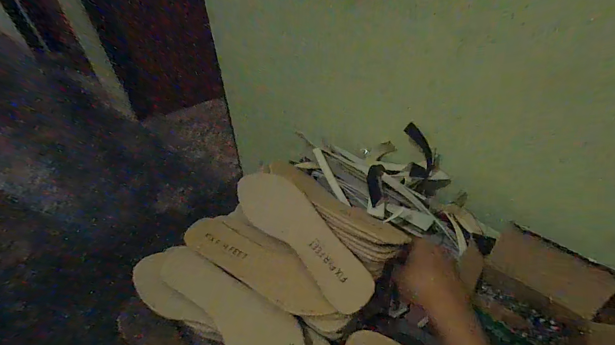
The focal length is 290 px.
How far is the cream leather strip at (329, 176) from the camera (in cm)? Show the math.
Edges: (314, 148), (345, 204)
Real span ≈ 10.4 cm
Span in pixels = √((345 − 314)² + (204 − 148)²) = 64 px
Distance = focal length × real span / span in pixels = 290 × 10.4 / 64 = 47.1 cm
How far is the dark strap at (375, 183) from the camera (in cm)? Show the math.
Edges: (376, 164), (373, 206)
Real span ≈ 6.4 cm
Span in pixels = √((376 − 373)² + (206 − 164)²) = 42 px
Distance = focal length × real span / span in pixels = 290 × 6.4 / 42 = 44.2 cm
